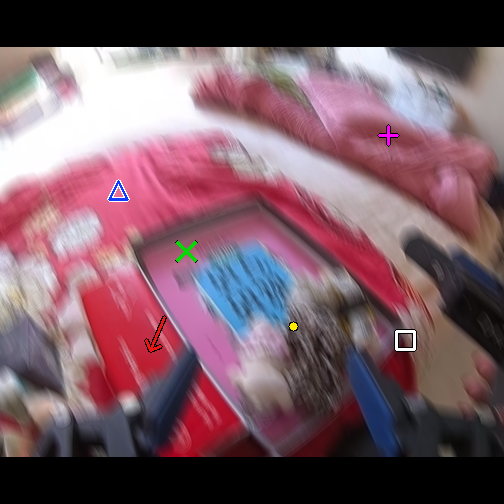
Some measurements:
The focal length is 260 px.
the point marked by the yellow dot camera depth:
25.0 cm
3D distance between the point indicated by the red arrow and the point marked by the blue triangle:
41.4 cm
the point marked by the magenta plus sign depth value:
68.3 cm
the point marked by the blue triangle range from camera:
47.4 cm
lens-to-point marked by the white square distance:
28.3 cm
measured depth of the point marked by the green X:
35.7 cm
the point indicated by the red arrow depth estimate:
17.5 cm
